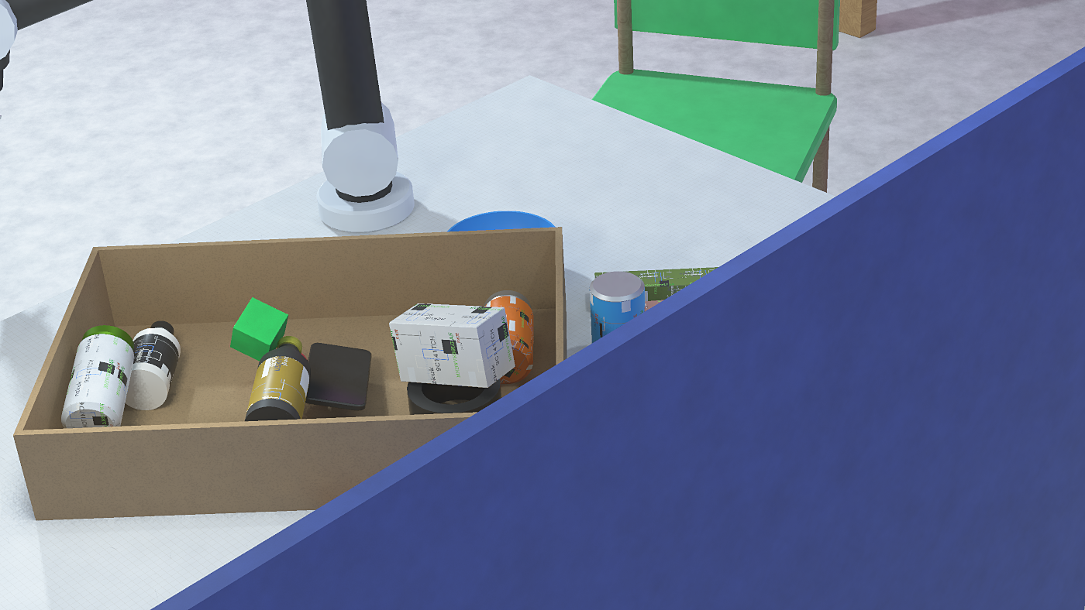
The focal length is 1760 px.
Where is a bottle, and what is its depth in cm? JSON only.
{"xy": [280, 383], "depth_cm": 198.0}
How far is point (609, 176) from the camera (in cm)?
259.2
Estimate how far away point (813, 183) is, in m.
3.346
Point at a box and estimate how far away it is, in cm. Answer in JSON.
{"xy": [452, 344], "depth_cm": 201.5}
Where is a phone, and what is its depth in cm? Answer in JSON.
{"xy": [339, 376], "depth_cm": 211.2}
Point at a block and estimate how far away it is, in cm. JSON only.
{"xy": [258, 329], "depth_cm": 205.6}
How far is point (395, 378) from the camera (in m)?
2.179
